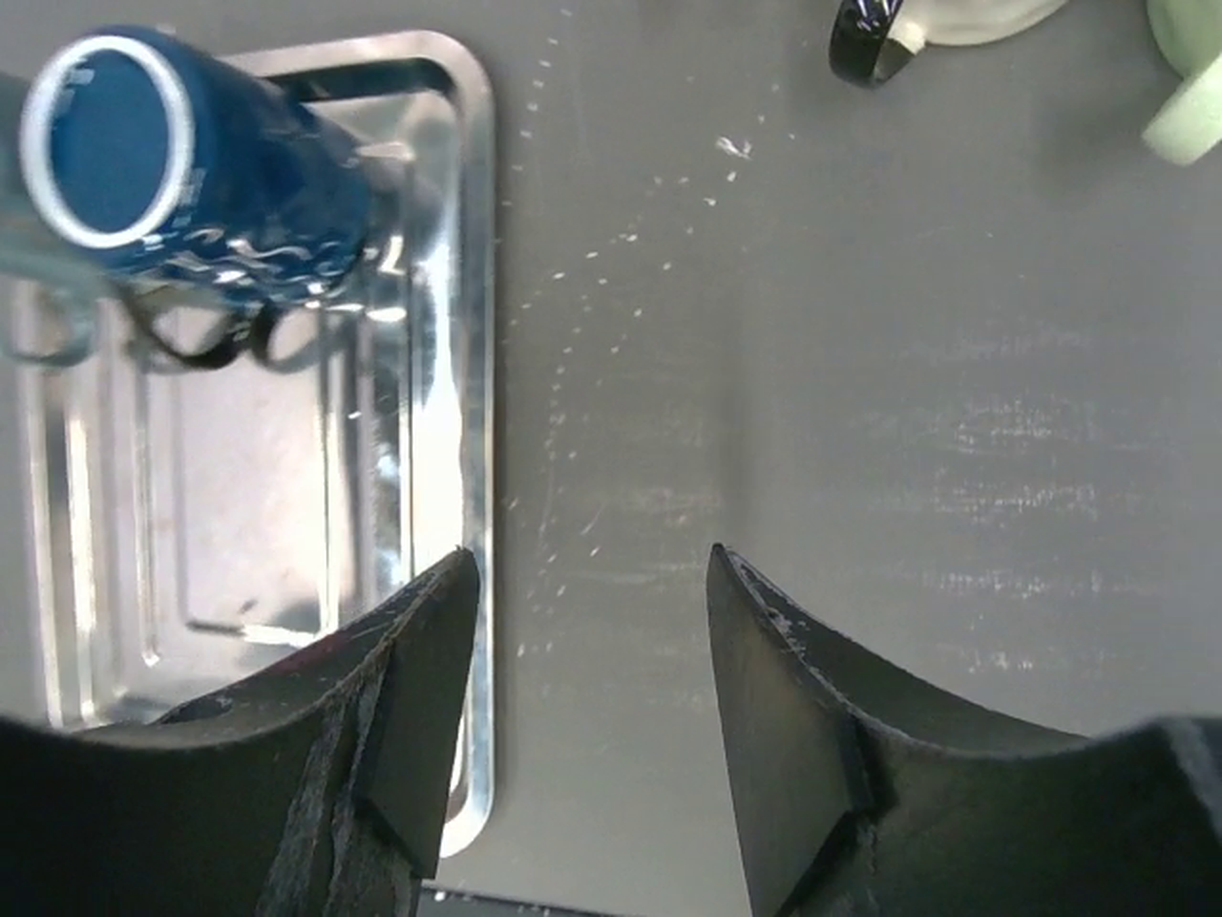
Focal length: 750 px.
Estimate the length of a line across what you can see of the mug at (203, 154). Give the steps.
Real size: about 8.4 cm
Edges: (142, 282), (242, 73)
Size in pixels = sqrt((242 - 142)^2 + (282 - 73)^2) = 232 px
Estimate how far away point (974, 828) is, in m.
0.051
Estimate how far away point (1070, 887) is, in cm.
4.2
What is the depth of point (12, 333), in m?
0.384
